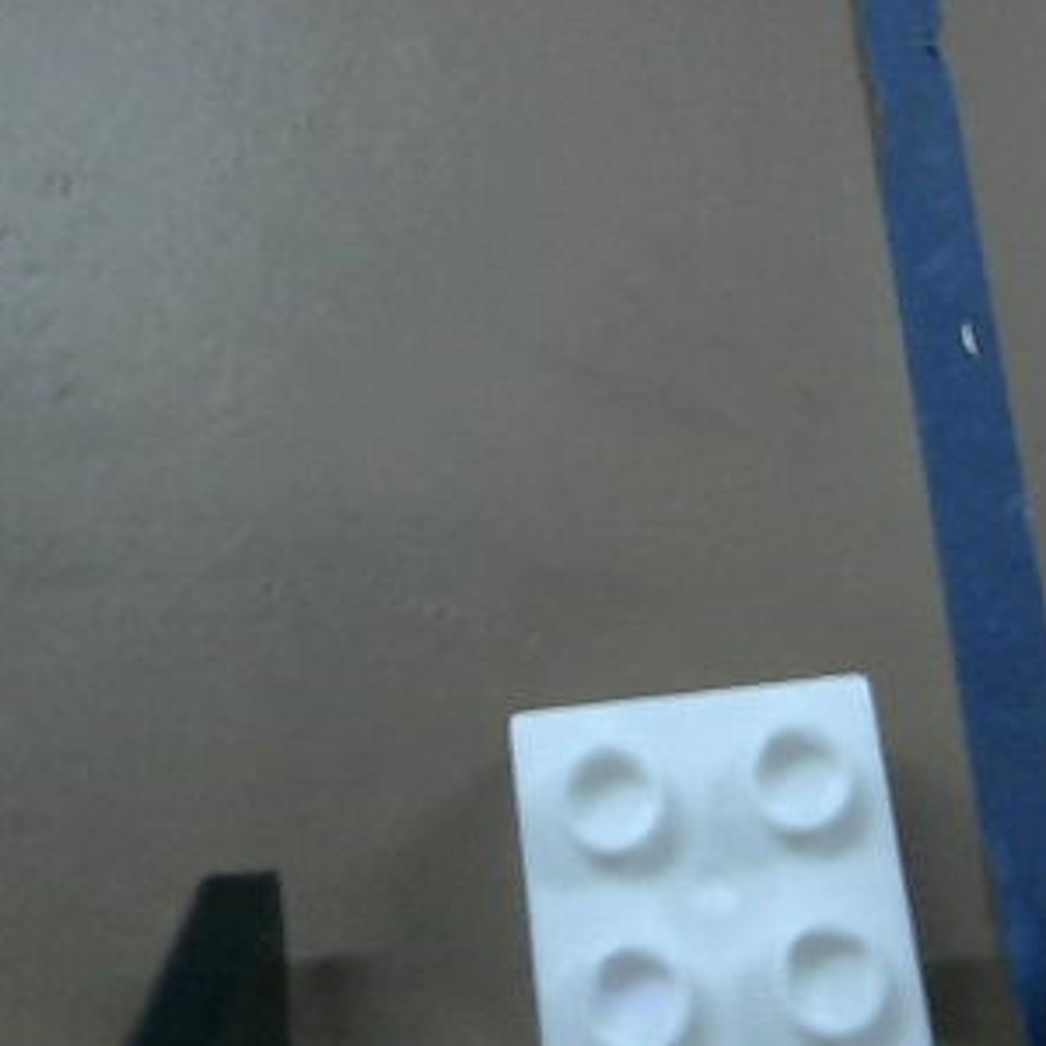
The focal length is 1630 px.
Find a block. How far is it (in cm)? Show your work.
Location: (718, 897)
Edges: (530, 912), (902, 870)
Size in pixels = sqrt((902 - 530)**2 + (912 - 870)**2) = 374 px
Actual size ~ 3.1 cm
Distance from the camera = focal length * actual size / size in pixels = 1630 * 3.1 / 374 = 13.5 cm
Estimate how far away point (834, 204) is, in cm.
17.9
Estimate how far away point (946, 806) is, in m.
0.158
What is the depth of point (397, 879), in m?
0.156
